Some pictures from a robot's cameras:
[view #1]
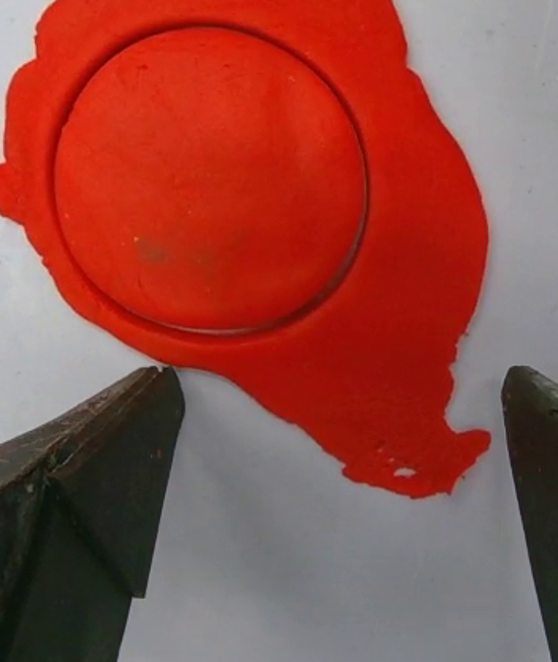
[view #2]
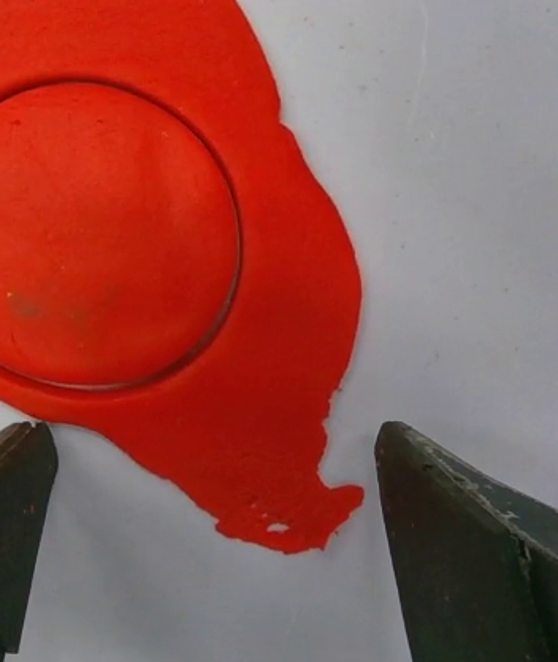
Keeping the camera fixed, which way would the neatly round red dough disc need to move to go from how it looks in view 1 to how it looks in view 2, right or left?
left
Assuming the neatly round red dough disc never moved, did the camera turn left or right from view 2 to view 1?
left
